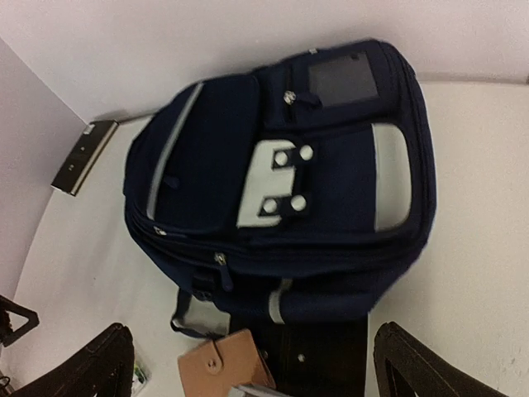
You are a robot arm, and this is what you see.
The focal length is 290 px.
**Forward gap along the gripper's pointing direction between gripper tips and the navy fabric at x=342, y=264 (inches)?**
5 inches or so.

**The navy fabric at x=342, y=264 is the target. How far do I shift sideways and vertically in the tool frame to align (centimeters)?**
The gripper should go 7 centimeters to the right and 7 centimeters down.

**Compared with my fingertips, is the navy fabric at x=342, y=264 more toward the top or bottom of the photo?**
The navy fabric at x=342, y=264 is closer to the top edge than the fingertips.

